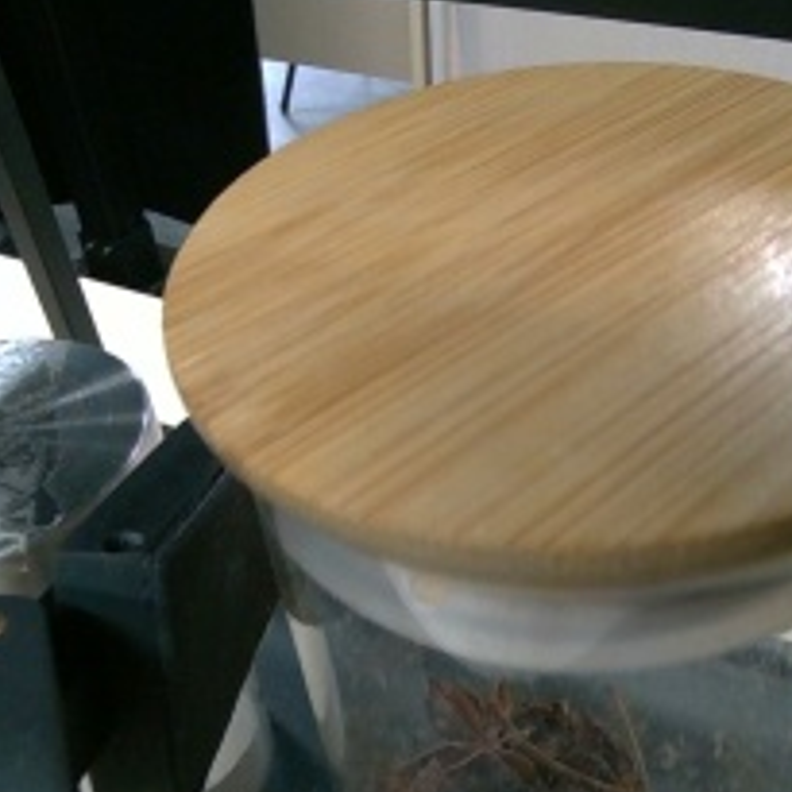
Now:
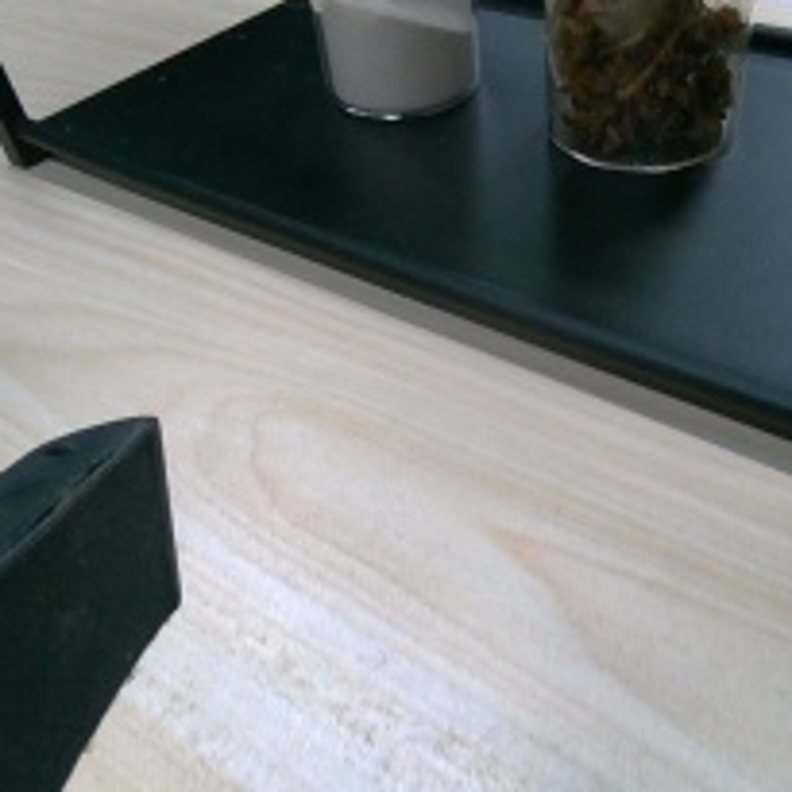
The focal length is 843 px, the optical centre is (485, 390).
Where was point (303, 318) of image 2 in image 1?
out of view
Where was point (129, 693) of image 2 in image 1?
out of view
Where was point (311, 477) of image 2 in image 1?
out of view
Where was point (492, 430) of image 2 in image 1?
out of view
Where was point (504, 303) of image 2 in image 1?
out of view
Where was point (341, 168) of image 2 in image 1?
out of view
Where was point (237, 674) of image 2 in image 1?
out of view
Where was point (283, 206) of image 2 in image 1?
out of view
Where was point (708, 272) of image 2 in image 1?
out of view
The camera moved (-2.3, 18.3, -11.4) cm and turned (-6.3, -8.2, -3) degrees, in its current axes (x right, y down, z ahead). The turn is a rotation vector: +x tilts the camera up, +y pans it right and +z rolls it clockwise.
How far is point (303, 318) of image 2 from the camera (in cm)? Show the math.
In image 1: out of view, so can't triangulate
Depth ≈ 24.0 cm
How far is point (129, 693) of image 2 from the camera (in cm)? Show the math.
In image 1: out of view, so can't triangulate
Depth ≈ 16.0 cm
